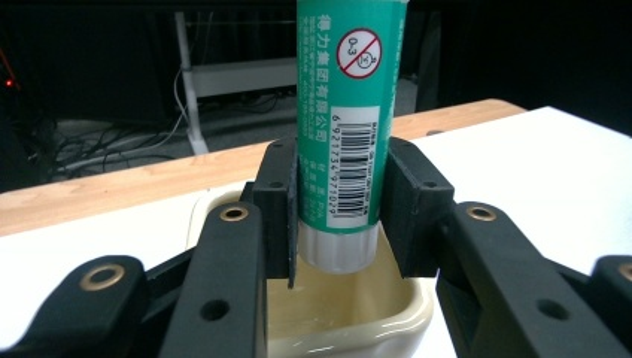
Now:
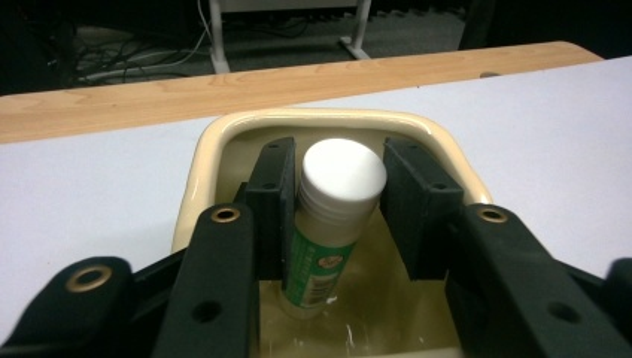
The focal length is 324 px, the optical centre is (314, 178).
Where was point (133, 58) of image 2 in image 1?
[113, 145]
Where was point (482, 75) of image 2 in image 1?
[428, 133]
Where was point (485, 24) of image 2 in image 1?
[434, 87]
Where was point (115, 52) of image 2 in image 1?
[95, 141]
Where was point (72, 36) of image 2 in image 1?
[52, 130]
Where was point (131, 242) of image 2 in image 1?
hidden
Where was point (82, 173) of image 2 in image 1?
[81, 253]
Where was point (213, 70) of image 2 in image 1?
[192, 150]
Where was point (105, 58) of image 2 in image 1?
[84, 148]
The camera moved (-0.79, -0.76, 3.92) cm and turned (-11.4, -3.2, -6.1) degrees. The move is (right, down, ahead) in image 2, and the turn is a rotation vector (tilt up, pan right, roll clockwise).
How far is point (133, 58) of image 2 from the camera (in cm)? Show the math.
Same point in image 1: (113, 145)
Lens distortion: small
Corrected for the turn = (113, 145) rotated by (11.4, 3.2, 6.1) degrees = (137, 59)
Disparity in x = 137 - 133 = 4 px, too small to triangulate
Depth by eye ~ 153.2 cm
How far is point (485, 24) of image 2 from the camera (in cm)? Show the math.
Same point in image 1: (434, 87)
Lens distortion: small
Corrected for the turn = (434, 87) rotated by (11.4, 3.2, 6.1) degrees = (479, 25)
Disparity in x = 479 - 485 = -6 px, too small to triangulate
Depth by eye ~ 127.8 cm
